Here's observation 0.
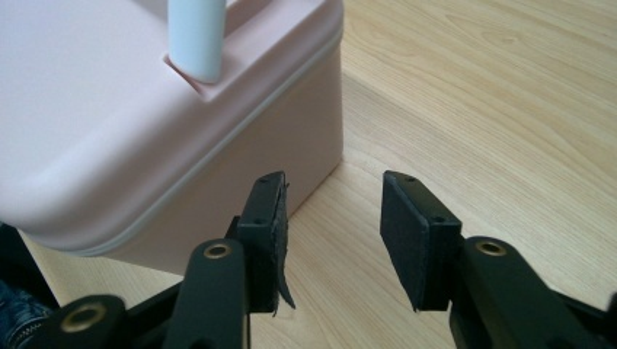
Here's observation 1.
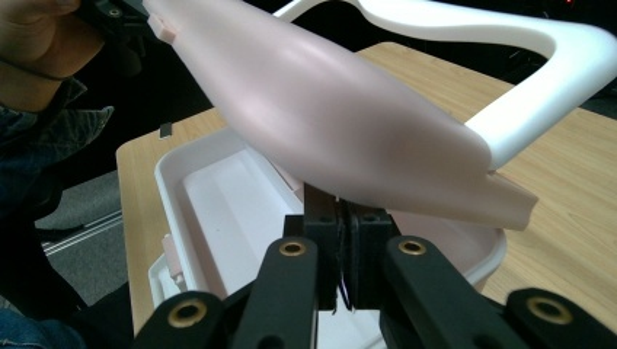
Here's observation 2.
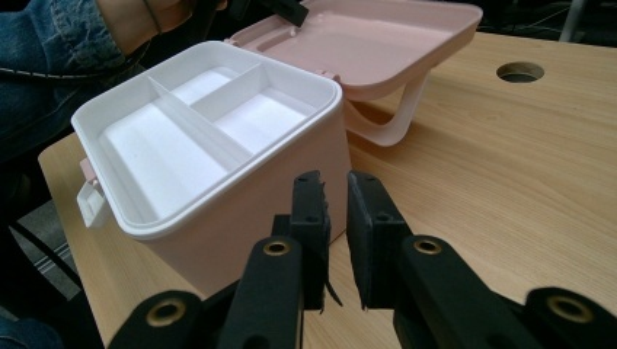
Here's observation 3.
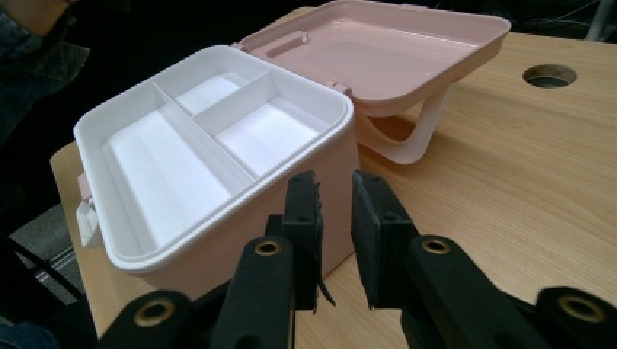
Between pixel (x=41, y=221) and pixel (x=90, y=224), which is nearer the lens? Pixel (x=90, y=224) is closest.
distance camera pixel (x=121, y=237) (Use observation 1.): Roughly 146.6 centimetres.
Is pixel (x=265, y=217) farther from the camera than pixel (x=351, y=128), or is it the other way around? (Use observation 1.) That's pixel (x=265, y=217).
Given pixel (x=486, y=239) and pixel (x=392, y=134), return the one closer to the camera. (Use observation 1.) That would be pixel (x=392, y=134).
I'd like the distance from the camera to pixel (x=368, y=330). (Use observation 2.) The camera is 22.3 centimetres from pixel (x=368, y=330).
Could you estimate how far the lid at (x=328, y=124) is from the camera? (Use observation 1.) Its depth is about 7.3 centimetres.
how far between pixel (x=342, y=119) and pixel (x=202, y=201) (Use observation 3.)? Roughly 10.3 centimetres.
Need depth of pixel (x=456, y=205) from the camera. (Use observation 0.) Its depth is about 22.9 centimetres.
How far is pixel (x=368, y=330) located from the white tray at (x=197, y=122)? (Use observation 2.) Approximately 20.2 centimetres.
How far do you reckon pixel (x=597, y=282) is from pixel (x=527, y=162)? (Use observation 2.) ~11.7 centimetres
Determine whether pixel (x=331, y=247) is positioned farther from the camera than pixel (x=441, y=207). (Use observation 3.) no
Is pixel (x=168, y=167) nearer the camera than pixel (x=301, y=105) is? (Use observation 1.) no
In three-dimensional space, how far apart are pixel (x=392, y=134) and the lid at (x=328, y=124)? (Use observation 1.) Looks like 1.6 centimetres.
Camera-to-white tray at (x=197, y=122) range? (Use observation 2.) It's roughly 24.9 centimetres from the lens.
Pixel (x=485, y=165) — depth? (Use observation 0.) The camera is 23.9 centimetres from pixel (x=485, y=165).
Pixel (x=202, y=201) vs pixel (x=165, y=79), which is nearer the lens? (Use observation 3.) Should be pixel (x=202, y=201).
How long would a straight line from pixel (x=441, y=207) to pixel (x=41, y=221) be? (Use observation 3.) Somewhere around 213.3 centimetres.
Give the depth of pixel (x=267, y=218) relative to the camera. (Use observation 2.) I'd say 20.5 centimetres.
